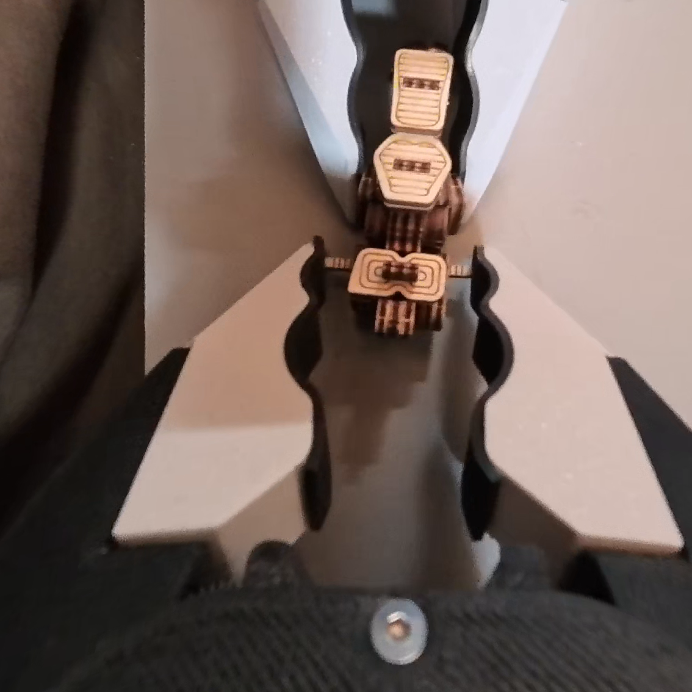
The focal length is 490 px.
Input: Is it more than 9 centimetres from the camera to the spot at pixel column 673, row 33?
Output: Yes.
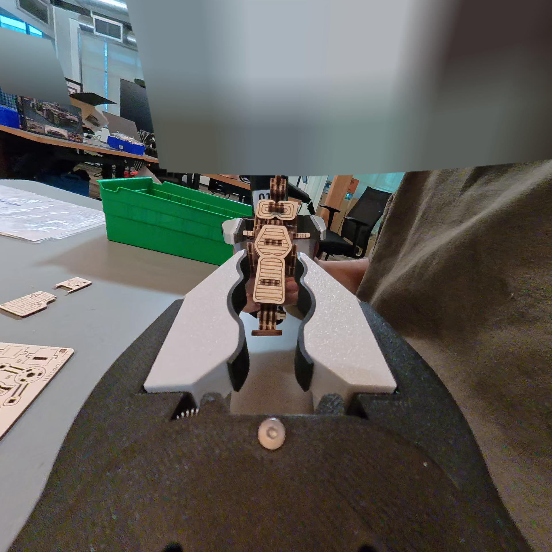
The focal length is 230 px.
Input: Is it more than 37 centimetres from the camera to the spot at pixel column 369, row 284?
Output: No.
